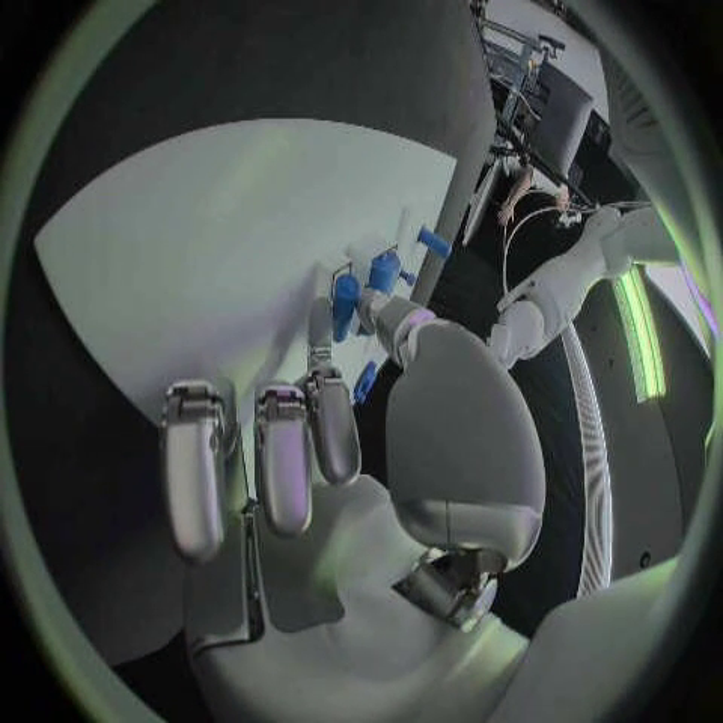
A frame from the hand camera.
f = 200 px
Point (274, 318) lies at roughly 4 inches from the camera.
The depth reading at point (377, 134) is 4 inches.
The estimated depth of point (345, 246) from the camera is 5 inches.
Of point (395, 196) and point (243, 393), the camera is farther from point (395, 196).
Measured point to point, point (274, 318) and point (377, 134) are 4 inches apart.
